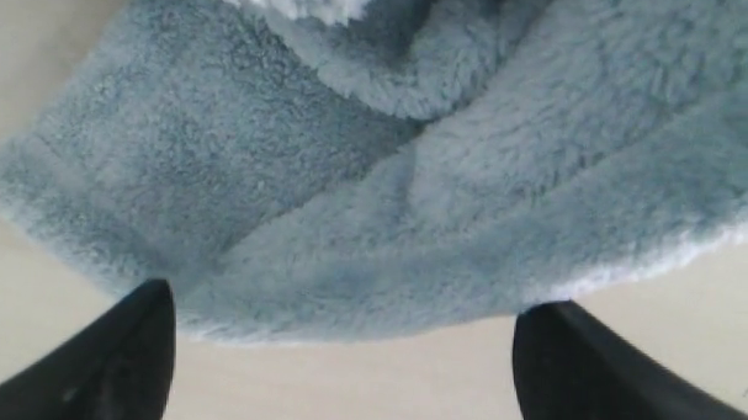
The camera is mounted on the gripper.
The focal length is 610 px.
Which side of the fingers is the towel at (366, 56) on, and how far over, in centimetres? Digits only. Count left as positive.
-0.4
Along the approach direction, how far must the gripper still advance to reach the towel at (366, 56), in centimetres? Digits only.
3.0
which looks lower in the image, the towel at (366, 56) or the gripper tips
the gripper tips
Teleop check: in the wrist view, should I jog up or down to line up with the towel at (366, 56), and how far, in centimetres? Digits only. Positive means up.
+4.8
